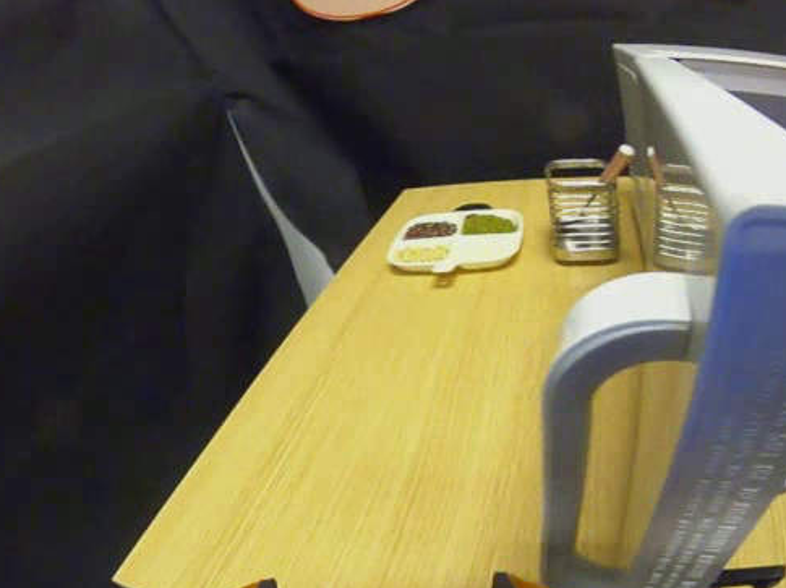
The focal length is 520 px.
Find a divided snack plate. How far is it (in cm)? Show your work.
Pixel: (456, 238)
Endpoints: (389, 250), (523, 233)
Span in pixels = sqrt((523 - 389)**2 + (250 - 233)**2) = 135 px
Physical span ~ 16.3 cm
Distance from the camera = focal length * physical span / span in pixels = 520 * 16.3 / 135 = 62.8 cm
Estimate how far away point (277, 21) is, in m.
0.747
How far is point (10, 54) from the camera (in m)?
0.460
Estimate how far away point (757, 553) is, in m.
0.213
